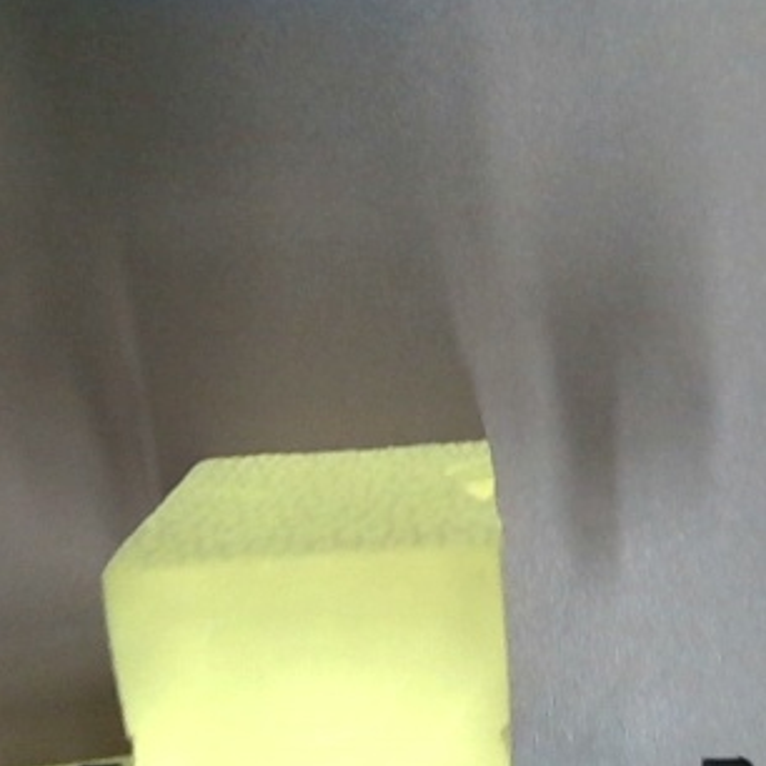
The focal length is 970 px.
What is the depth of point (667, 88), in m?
0.183
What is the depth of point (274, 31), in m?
0.180
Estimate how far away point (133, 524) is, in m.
0.201
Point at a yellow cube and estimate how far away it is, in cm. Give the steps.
Pixel: (314, 679)
Edge pixels: (120, 702), (507, 679)
Size in the image = sqrt((507 - 120)^2 + (702 - 679)^2) = 388 px
Physical size ≈ 5.4 cm
Depth = focal length * physical size / size in the image = 970 * 5.4 / 388 = 13.5 cm
